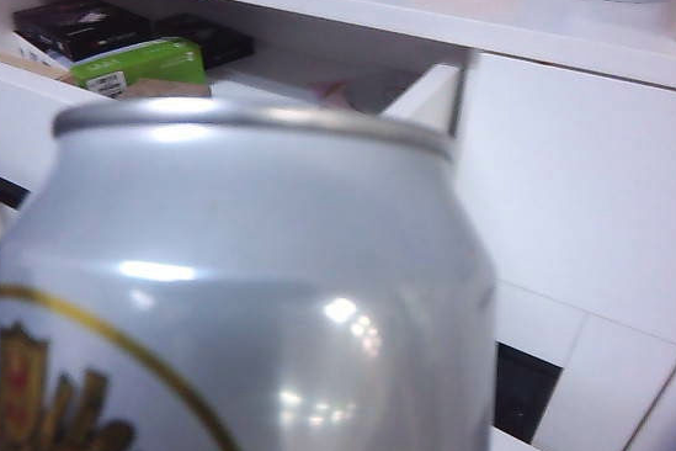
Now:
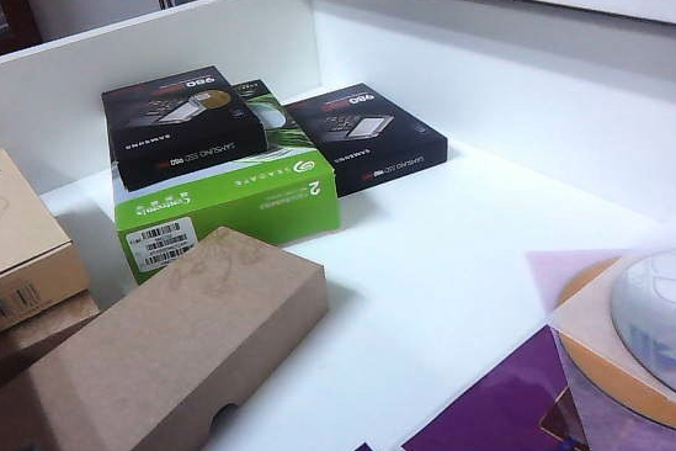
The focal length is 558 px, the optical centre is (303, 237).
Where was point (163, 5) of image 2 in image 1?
out of view
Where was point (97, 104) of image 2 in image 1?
out of view
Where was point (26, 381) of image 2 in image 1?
out of view
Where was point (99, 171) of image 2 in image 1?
out of view
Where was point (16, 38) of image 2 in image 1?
out of view
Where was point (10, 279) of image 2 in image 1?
out of view
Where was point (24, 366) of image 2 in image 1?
out of view
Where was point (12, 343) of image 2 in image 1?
out of view
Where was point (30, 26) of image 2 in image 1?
out of view
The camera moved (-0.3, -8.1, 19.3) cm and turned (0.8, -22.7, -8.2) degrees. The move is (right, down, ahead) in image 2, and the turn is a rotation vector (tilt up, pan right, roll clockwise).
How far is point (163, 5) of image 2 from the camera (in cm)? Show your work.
Match in image 1: out of view, so can't triangulate
Estimated depth ≈ 203.5 cm
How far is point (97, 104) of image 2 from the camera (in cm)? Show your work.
Match in image 1: out of view, so can't triangulate
Estimated depth ≈ 47.2 cm
